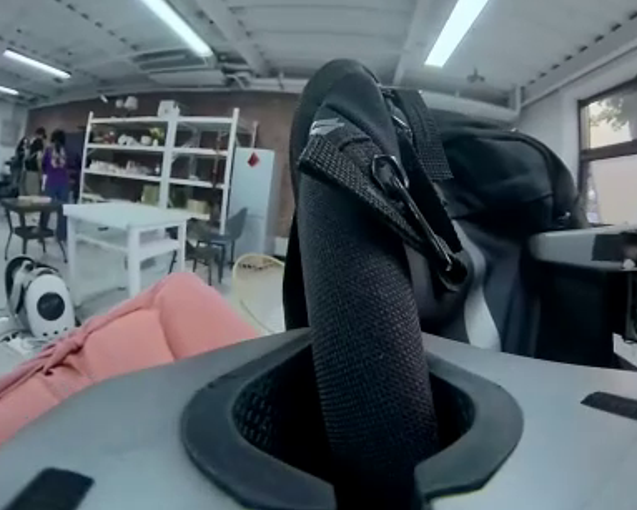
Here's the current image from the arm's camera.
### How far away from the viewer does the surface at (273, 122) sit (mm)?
3391mm

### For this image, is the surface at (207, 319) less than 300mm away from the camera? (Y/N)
N

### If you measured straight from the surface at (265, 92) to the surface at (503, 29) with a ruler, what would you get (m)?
3.255m

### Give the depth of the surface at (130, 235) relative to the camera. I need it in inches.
53.2in

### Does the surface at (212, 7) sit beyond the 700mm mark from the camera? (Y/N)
Y

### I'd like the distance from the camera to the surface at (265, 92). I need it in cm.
329.5cm

